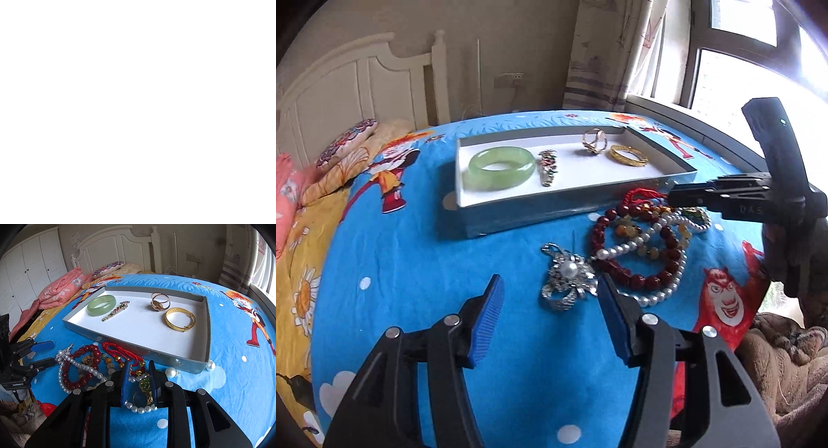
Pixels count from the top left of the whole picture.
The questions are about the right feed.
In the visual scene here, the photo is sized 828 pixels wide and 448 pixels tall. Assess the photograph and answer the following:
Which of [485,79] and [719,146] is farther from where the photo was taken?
[485,79]

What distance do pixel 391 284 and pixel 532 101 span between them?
1.25 metres

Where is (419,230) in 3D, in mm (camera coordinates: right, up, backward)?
(-122, -3, -171)

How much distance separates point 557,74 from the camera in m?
1.03

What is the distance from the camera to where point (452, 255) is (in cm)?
15.4

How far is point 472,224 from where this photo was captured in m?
0.16

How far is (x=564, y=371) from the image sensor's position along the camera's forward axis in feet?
0.33

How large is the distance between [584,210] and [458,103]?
1.13 meters

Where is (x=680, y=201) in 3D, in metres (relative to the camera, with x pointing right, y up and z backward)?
(0.131, 0.025, -0.186)

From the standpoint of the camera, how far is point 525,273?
0.15 m

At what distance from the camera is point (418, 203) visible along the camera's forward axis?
20.0 centimetres

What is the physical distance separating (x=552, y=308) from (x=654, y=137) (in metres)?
0.46

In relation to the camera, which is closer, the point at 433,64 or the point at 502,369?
the point at 502,369

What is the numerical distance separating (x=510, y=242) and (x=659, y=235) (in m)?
0.13

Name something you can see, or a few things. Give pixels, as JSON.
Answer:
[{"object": "window", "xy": [735, 76]}]

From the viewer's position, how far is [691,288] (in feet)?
0.46

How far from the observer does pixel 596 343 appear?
11.2 cm

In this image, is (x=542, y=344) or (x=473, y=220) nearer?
(x=542, y=344)
